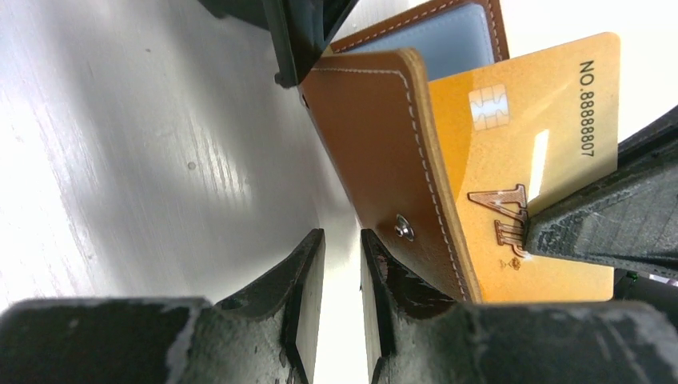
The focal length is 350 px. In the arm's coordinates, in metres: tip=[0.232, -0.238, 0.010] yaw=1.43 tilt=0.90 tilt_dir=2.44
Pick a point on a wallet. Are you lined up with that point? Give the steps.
Wallet: pixel (368, 147)
Where the gripper would land if it went straight down: (339, 236)
Error right in the picture ≈ -0.014 m, ignoring height (the point only appears right of the landing spot because of the viewpoint)
Error up in the picture ≈ 0.038 m
Picture right, in the arm's axes = (cos(yaw), sin(yaw)) = (cos(1.43), sin(1.43)) = (0.140, 0.990)
Picture up, in the arm's axes = (-sin(yaw), cos(yaw)) = (-0.990, 0.140)
Move = error right × picture right + error up × picture up = -0.014 × (0.140, 0.990) + 0.038 × (-0.990, 0.140) = (-0.040, -0.009) m
New position = tip + move = (0.232, -0.238) + (-0.040, -0.009) = (0.192, -0.247) m
Length of the move = √((-0.040)² + (-0.009)²) = 0.041 m
Lined up (within 0.02 m)? 0.041 ≥ 0.02, so no
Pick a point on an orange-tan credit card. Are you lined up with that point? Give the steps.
Orange-tan credit card: pixel (526, 111)
Where the gripper would land if it went straight down: (339, 236)
Error right in the picture ≈ 0.001 m
Error up in the picture ≈ 0.048 m
Picture right, in the arm's axes = (cos(yaw), sin(yaw)) = (cos(1.43), sin(1.43)) = (0.140, 0.990)
Picture up, in the arm's axes = (-sin(yaw), cos(yaw)) = (-0.990, 0.140)
Move = error right × picture right + error up × picture up = 0.001 × (0.140, 0.990) + 0.048 × (-0.990, 0.140) = (-0.047, 0.008) m
New position = tip + move = (0.232, -0.238) + (-0.047, 0.008) = (0.185, -0.230) m
Length of the move = √((-0.047)² + 0.008²) = 0.048 m
Lined up (within 0.02 m)? 0.048 ≥ 0.02, so no
